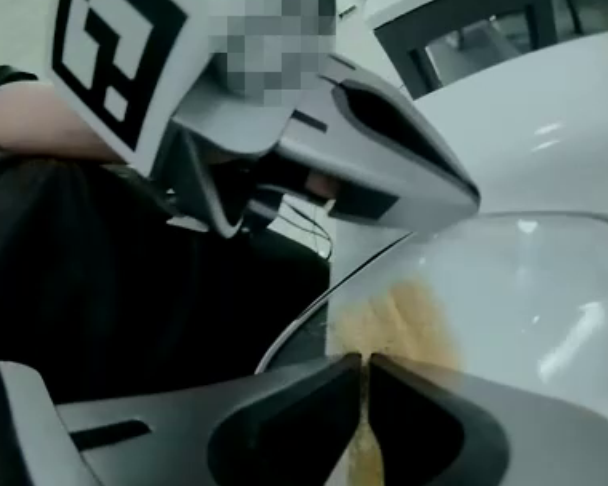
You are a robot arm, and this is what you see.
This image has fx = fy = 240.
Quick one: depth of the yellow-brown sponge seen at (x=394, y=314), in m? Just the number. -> 0.10
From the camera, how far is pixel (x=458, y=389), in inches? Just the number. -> 2
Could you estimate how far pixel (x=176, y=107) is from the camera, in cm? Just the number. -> 8
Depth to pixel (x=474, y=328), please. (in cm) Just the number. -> 13
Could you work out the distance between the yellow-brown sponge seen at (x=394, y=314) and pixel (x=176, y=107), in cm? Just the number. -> 12
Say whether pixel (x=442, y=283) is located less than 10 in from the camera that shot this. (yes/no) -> Yes
